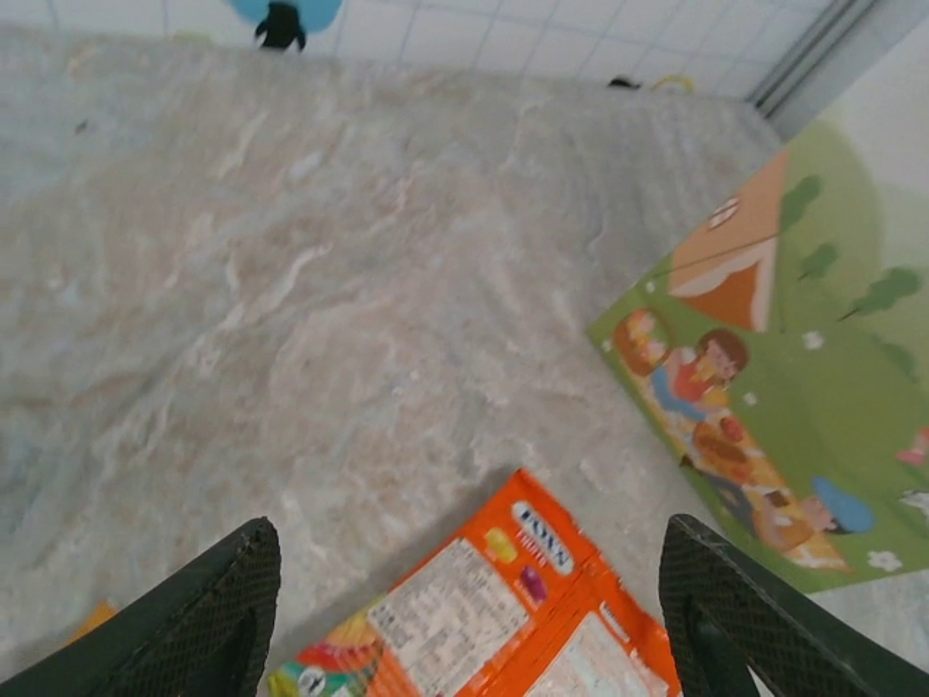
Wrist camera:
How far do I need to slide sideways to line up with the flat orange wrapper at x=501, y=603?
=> Should be 0.6 inches to the right.
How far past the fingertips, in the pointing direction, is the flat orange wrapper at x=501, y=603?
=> Estimated 4.2 inches.
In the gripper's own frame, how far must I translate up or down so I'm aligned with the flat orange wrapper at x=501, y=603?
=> Move 5.8 inches down.
